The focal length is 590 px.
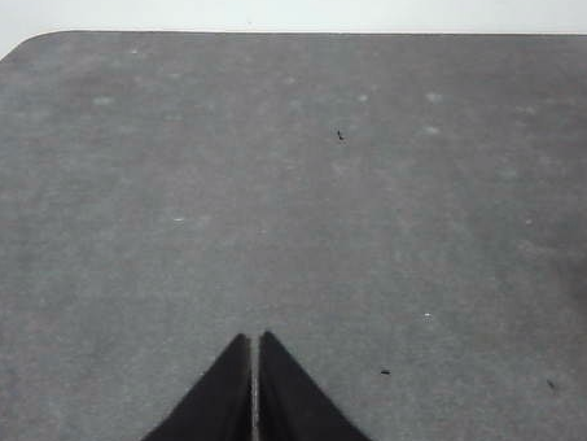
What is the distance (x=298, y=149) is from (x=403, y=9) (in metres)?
0.319

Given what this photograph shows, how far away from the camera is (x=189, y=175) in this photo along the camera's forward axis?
408 millimetres

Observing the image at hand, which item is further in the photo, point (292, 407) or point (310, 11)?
point (310, 11)

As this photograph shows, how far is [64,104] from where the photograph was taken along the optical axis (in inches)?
19.72

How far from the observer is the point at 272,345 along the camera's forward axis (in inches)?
4.43

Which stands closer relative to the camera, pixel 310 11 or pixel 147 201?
pixel 147 201

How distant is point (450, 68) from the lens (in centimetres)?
60.2

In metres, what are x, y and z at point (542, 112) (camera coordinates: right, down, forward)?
(0.211, -0.093, 0.517)

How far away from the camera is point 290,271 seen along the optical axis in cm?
32.5

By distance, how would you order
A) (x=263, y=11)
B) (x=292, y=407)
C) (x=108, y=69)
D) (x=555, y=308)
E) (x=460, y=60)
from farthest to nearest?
(x=263, y=11) > (x=460, y=60) > (x=108, y=69) > (x=555, y=308) > (x=292, y=407)

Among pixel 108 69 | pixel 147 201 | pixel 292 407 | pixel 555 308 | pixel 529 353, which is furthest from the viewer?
pixel 108 69

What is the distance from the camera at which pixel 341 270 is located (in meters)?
0.329

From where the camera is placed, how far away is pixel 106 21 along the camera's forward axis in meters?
0.665

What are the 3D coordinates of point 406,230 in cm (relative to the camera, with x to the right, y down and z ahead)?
(6.8, 0.6, 36.4)

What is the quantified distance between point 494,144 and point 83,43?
44.8 centimetres

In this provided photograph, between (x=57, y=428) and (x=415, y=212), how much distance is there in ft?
0.796

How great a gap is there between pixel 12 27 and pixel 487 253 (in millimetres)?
592

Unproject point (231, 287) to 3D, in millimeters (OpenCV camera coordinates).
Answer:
(-33, 36, 313)

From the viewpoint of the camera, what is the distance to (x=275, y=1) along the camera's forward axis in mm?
662

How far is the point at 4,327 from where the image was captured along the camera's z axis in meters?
0.281

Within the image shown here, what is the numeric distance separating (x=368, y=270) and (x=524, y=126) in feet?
0.789

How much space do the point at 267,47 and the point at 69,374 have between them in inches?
18.50

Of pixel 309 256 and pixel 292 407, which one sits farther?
pixel 309 256
